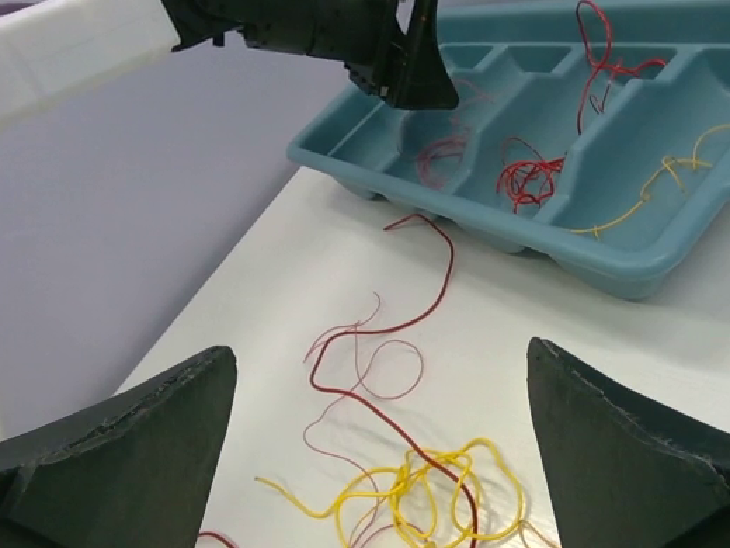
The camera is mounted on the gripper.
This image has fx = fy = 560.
> So how far away from us is the surface at (156, 335) in this picture?
31.0 in.
> So how far away from us is the surface at (40, 96) in this picture?
14.1 in.
> So how far away from us is the surface at (355, 489) in this picture?
17.2 in.
> So how far away from us is the surface at (122, 205) in this picture?
28.8 in.
